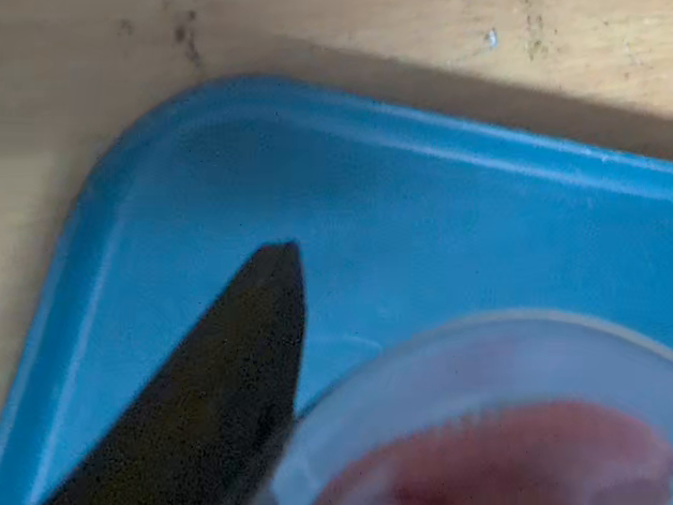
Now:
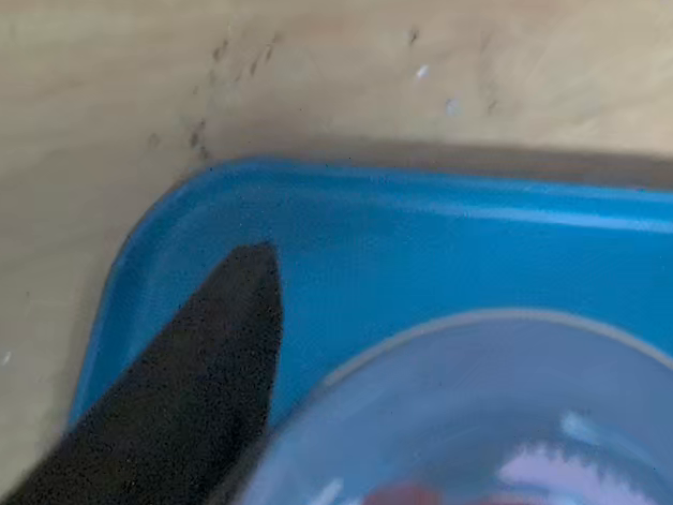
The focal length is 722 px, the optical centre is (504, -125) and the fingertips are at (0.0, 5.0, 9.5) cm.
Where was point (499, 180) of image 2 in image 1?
[539, 136]
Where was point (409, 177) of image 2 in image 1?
[443, 120]
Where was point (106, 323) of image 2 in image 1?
[65, 265]
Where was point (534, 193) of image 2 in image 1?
[573, 154]
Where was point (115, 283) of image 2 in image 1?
[78, 217]
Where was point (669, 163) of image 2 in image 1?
out of view
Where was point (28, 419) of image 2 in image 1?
out of view
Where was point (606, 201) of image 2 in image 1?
[651, 171]
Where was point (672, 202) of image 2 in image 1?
out of view
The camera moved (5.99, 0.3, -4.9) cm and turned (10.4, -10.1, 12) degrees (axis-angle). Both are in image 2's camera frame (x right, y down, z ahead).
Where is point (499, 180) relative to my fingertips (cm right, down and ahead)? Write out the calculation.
In image 1: (539, 136)
Lens distortion: small
With the camera's turn undone = (539, 136) rotated by (-10.4, 10.1, -12) degrees = (753, 278)
Parallax in x = 753 - 499 = 254 px
Pixels from centre = 753 - 504 = 249 px
Depth = (focal length * move right - pixels from centre * move ahead) / parallax = (722 * 5.99 - 249 * (-4.9)) / 254 = (4324.78 - (-1220.1)) / 254 = 5544.88 / 254 = 21.8 cm
Right of the camera: about -0.1 cm
Down from the camera: about 8.6 cm
From the fingertips = (right, down, depth) - fingertips = (-0.1, 8.6, 21.8) - (0.0, 5.0, 9.5) = (-0.1, 3.6, 12.3) cm
Would the fingertips close on that exact spot? no
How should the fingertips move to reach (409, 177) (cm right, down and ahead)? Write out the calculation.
In image 1: (443, 120)
Lens distortion: small
With the camera's turn undone = (443, 120) rotated by (-10.4, 10.1, -12) degrees = (642, 274)
Parallax in x = 642 - 409 = 233 px
Pixels from centre = 642 - 504 = 138 px
Depth = (focal length * move right - pixels from centre * move ahead) / parallax = (722 * 5.99 - 138 * (-4.9)) / 233 = (4324.78 - (-676.2)) / 233 = 5000.98 / 233 = 21.5 cm
Right of the camera: about -2.8 cm
Down from the camera: about 8.4 cm
From the fingertips = (right, down, depth) - fingertips = (-2.8, 8.4, 21.5) - (0.0, 5.0, 9.5) = (-2.8, 3.4, 12.0) cm
Would the fingertips close on that exact spot? no
